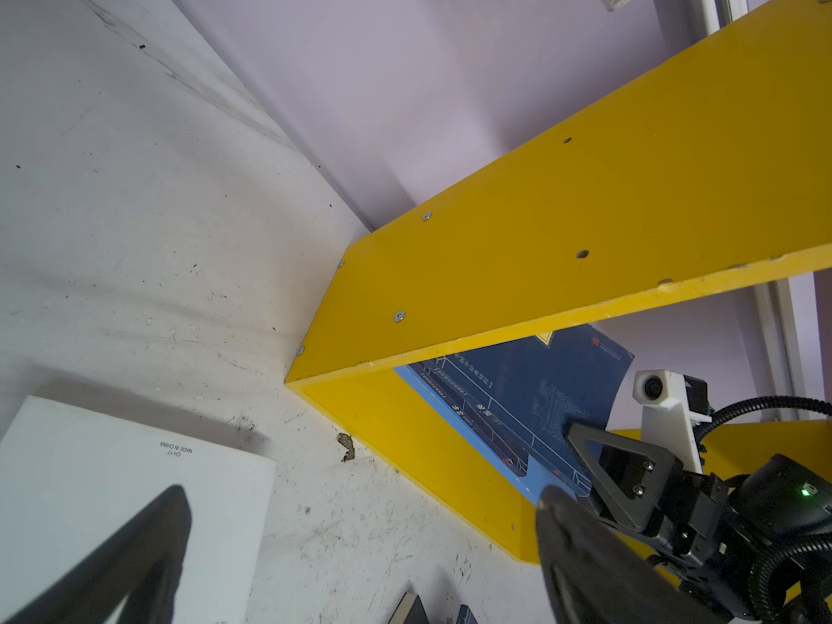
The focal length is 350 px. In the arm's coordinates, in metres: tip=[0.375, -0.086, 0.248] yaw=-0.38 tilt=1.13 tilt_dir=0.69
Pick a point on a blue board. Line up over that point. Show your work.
Blue board: pixel (509, 391)
Spot straight below the gripper: (125, 500)
Gap right in the picture ≈ 0.217 m
Gap up in the picture ≈ 0.074 m
Picture right, in the arm's axes = (cos(yaw), sin(yaw)) = (cos(-0.38), sin(-0.38)) = (0.929, -0.371)
Picture up, in the arm's axes = (-sin(yaw), cos(yaw)) = (0.371, 0.929)
Move = gap right × picture right + gap up × picture up = 0.217 × (0.929, -0.371) + 0.074 × (0.371, 0.929) = (0.229, -0.012) m
New position = tip + move = (0.375, -0.086) + (0.229, -0.012) = (0.604, -0.098) m
Length of the move = √(0.229² + (-0.012)²) = 0.229 m
Lined up already (within 0.02 m)? 0.229 ≥ 0.02, so no
